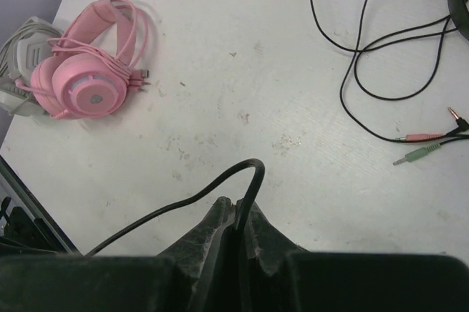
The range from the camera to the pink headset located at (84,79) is 44.5cm.
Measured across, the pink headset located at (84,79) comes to 22.1cm.
